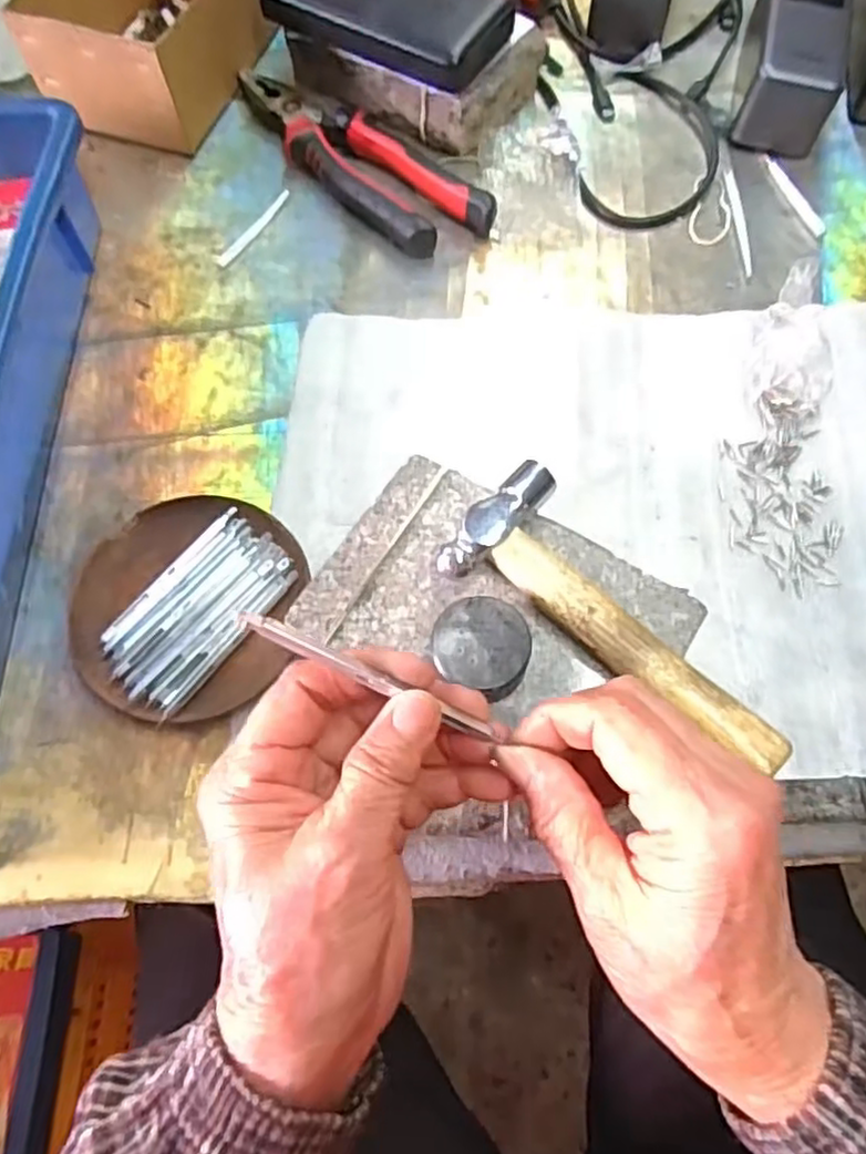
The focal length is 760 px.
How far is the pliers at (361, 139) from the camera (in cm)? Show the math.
Opposite edges: (238, 84), (489, 238)
True size parallel to the image plane: about 19.2 cm
Apparent size = sqrt((489 - 238)^2 + (238 - 84)^2) = 294 px
Distance = focal length * true size / apparent size = 760 * 19.2 / 294 = 49.6 cm
